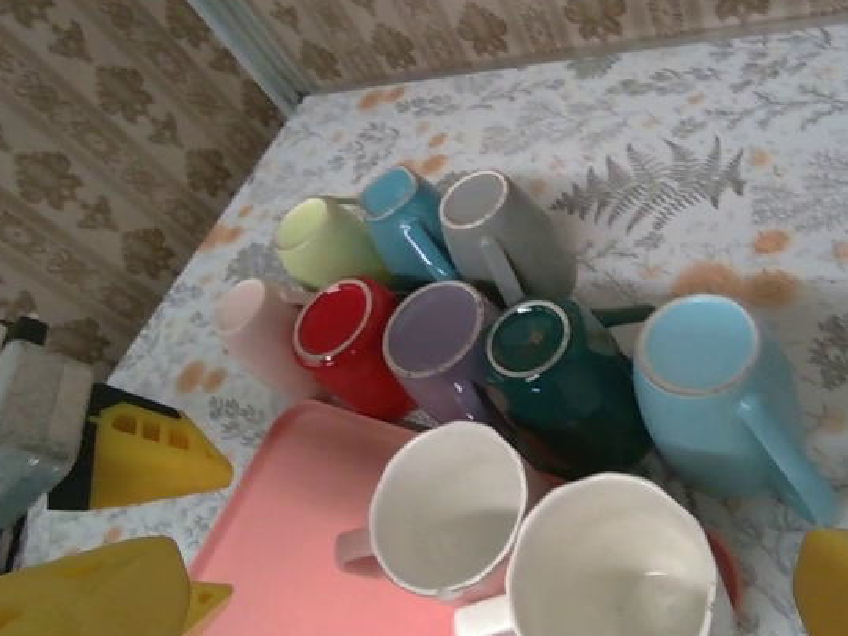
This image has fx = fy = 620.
Question: Passing an item from the spot of the light blue mug at pixel [715, 380] to the spot of the cream mug at pixel [456, 493], which image direction does it move: left or right?
Answer: left

Question: Would the light blue mug at pixel [715, 380] survive a crop that discards the left half of the image?
Answer: yes

